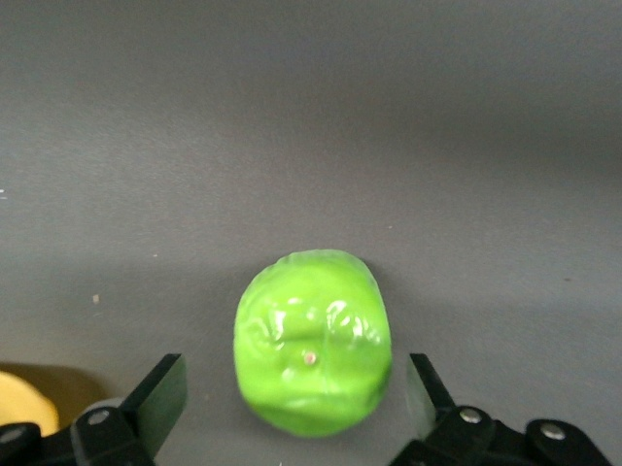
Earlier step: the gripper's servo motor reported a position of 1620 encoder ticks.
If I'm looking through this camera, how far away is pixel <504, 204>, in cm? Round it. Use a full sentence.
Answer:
The z-distance from the camera to pixel <504, 204> is 19 cm.
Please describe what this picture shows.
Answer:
A shiny, rounded green object rests on a plain surface between two dark gripper fingers, with part of a yellow object visible at the lower left.
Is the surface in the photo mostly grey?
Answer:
Yes, it is.
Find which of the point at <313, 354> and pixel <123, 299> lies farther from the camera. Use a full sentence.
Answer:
Of the point at <313, 354> and pixel <123, 299>, the one sitting further away is pixel <123, 299>.
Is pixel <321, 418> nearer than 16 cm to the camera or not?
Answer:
Yep.
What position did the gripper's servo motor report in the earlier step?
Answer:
1620 encoder ticks
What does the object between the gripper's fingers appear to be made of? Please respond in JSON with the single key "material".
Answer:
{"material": "plastic"}
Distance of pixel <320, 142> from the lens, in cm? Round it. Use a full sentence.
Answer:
Seen from the camera, pixel <320, 142> lies at a depth of 20 cm.
